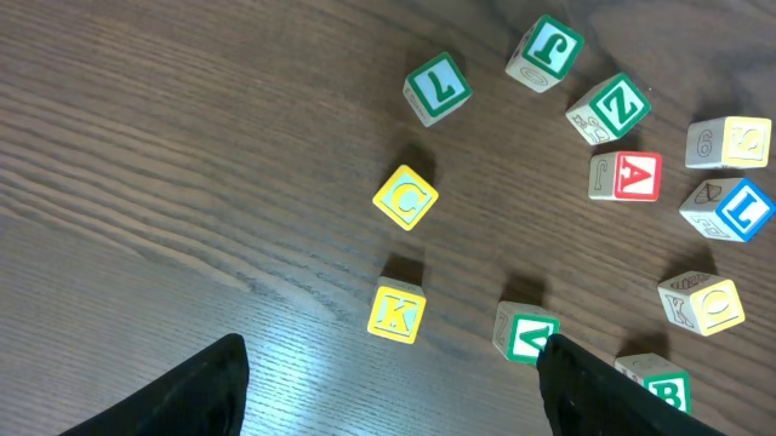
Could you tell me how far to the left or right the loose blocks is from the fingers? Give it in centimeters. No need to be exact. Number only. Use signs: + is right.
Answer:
+1
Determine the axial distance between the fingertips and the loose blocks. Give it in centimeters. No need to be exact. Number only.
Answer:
15
